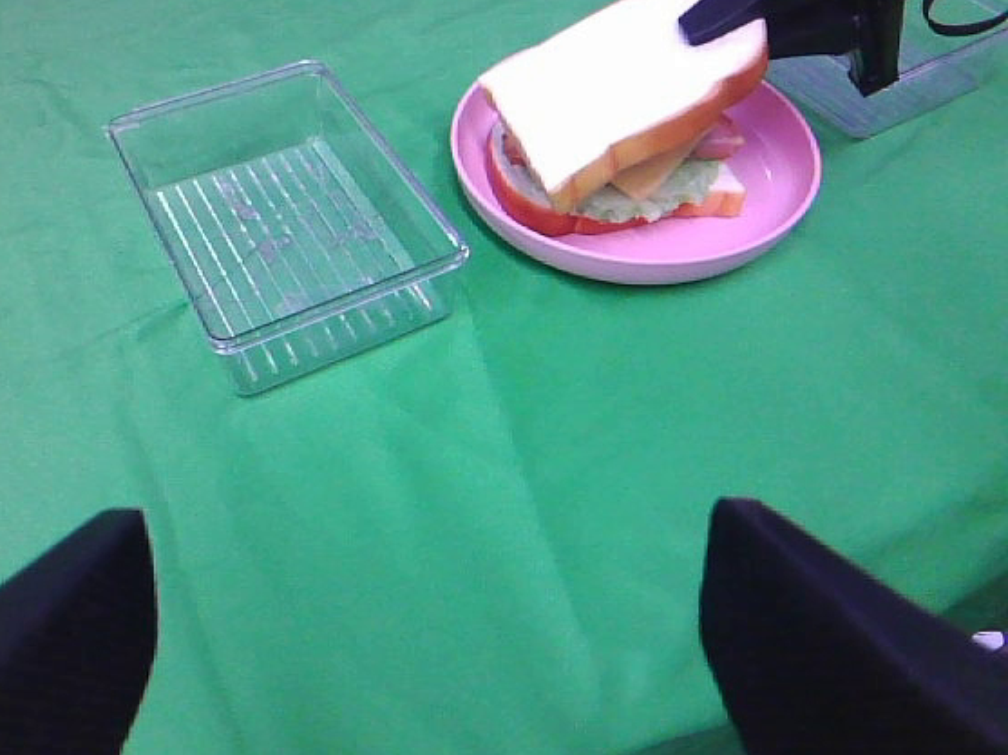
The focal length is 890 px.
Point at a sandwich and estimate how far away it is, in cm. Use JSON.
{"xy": [616, 134], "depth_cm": 45.6}
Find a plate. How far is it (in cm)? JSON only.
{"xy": [777, 163], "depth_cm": 53.3}
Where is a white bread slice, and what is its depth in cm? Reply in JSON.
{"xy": [616, 91], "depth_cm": 46.7}
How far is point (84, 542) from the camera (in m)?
0.10
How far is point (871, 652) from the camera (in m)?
0.08
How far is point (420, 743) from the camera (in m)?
0.34
